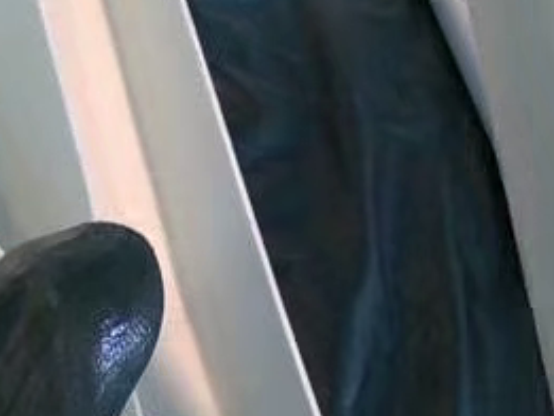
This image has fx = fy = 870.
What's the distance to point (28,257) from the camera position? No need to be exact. around 3 in
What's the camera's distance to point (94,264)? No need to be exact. around 4 in
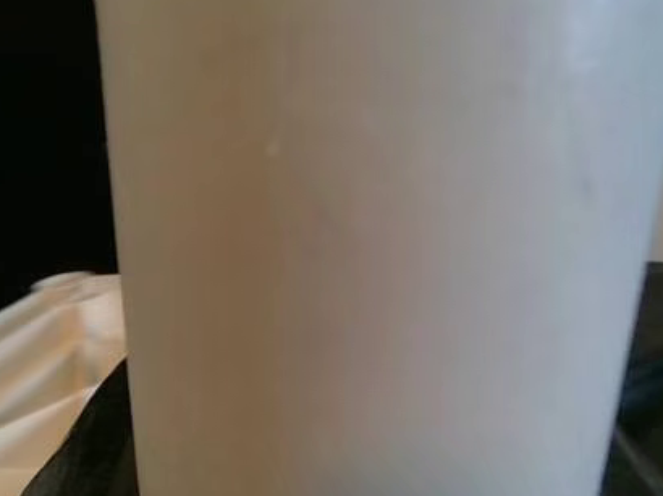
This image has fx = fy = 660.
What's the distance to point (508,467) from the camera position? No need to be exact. around 2 in
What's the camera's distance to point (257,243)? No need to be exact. around 2 in
